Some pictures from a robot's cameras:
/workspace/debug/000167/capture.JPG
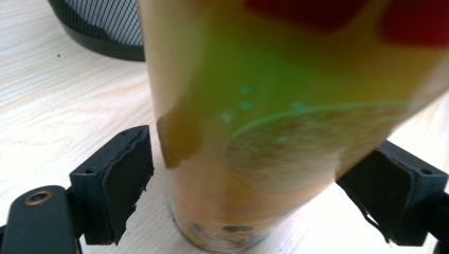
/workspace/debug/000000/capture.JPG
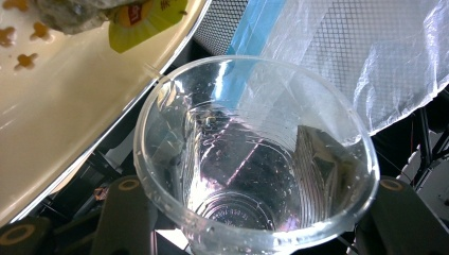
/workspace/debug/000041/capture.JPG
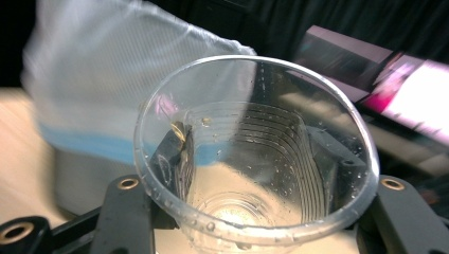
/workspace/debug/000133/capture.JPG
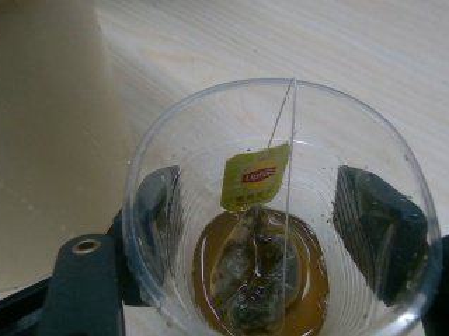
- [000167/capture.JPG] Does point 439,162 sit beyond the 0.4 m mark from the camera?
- No
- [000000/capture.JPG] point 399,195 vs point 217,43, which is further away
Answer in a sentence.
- Point 217,43 sits farther back.
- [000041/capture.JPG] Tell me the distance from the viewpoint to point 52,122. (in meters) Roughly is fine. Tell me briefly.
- 0.21 m, roughly.
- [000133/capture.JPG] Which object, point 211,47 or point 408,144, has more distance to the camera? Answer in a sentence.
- Point 211,47, it's more distant.
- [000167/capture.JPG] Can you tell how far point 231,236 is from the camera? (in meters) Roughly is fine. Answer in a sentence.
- It's roughly 0.10 m from the lens.
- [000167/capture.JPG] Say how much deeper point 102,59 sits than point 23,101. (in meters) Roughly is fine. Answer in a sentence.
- It's 0.04 m deeper.
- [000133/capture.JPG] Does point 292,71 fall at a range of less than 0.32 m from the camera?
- Yes
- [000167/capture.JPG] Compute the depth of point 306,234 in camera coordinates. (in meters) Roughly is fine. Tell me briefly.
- Close to 0.13 m.
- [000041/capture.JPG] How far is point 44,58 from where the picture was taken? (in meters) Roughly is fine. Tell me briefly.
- 0.19 m or so.
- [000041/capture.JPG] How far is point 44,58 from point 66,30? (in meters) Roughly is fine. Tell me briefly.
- roughly 0.03 m
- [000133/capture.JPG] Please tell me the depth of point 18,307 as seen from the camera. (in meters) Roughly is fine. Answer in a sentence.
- It's about 0.06 m away.
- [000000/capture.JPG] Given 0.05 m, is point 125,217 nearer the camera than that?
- No
